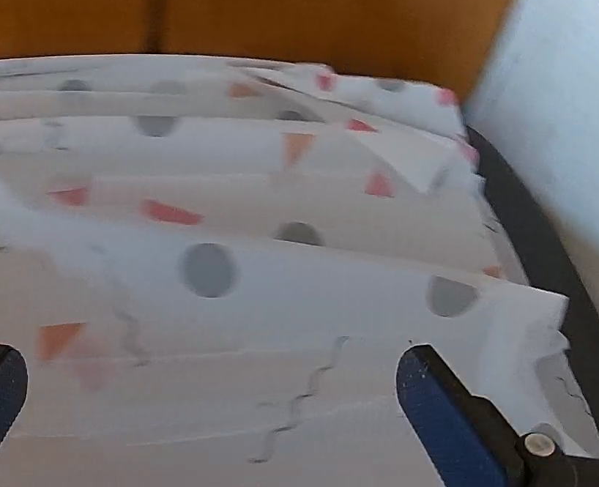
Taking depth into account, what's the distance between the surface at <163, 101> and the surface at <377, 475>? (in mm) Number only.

326

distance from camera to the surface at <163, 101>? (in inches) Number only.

14.2

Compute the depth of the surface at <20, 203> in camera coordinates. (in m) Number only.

0.247

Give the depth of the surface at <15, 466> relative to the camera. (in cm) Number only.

16.7

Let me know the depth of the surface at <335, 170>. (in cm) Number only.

34.4

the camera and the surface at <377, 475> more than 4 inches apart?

yes

